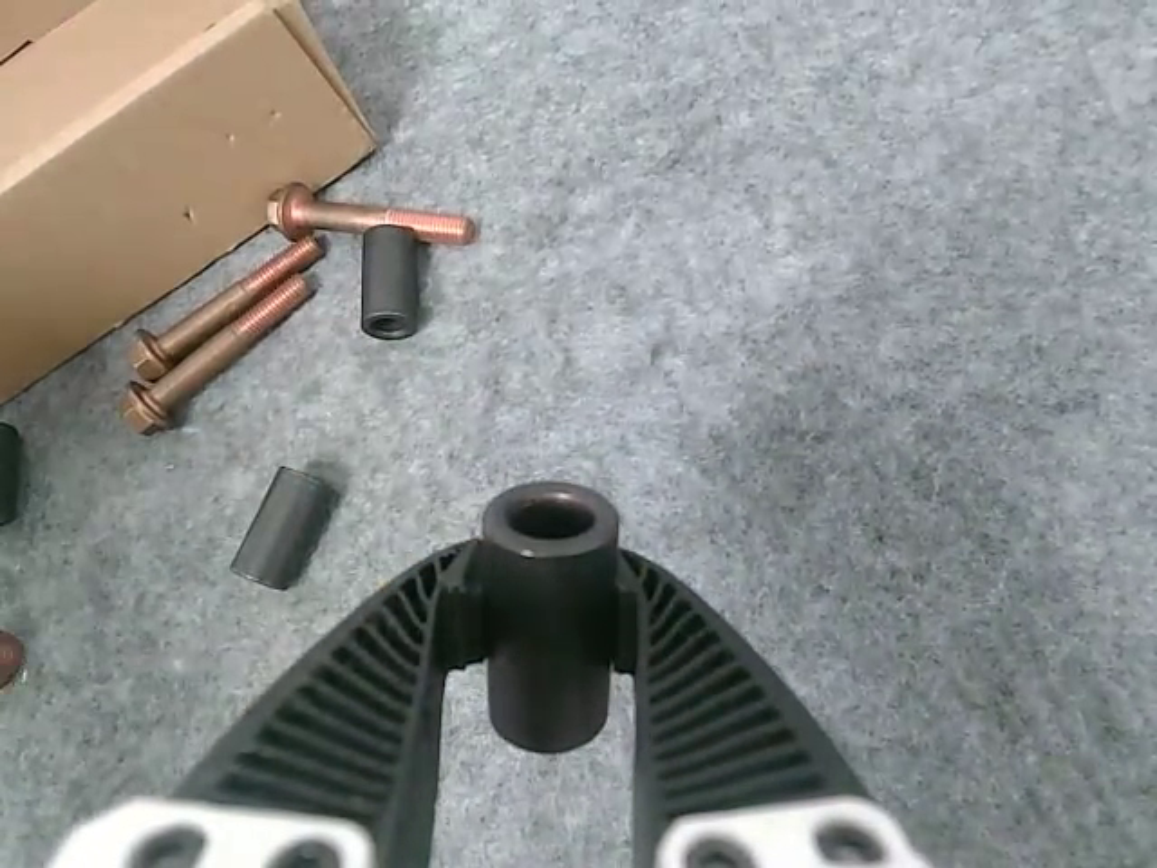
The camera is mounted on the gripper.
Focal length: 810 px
the black sleeve at pixel (546, 633) distance from viewpoint = 11.8 centimeters
the black sleeve at pixel (546, 633) size along longest axis = 4.2 centimeters
the black sleeve at pixel (546, 633) width across = 2.7 centimeters
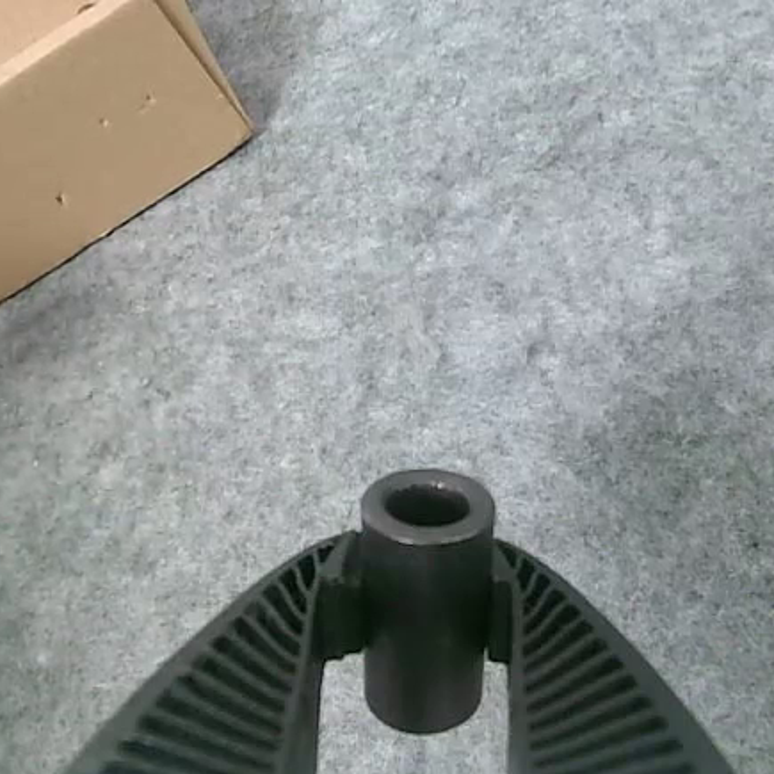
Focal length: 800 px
the black sleeve at pixel (420, 652) distance from viewpoint = 12.1 centimeters
